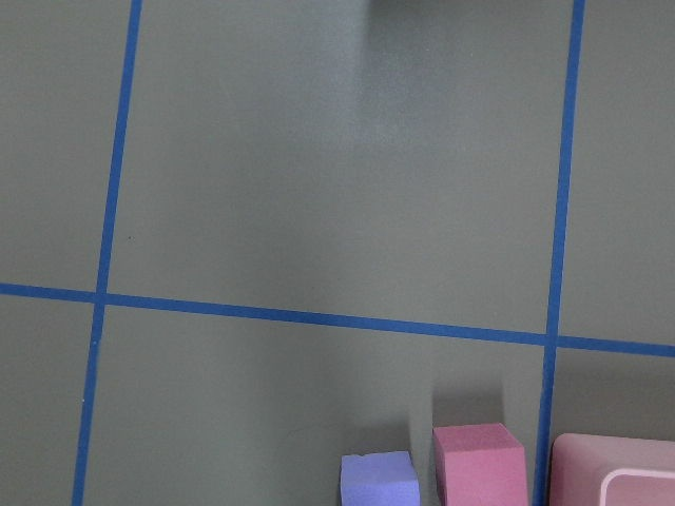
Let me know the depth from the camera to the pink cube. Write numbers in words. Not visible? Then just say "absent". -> Three hundred sixty-three millimetres
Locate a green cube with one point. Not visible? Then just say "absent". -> absent
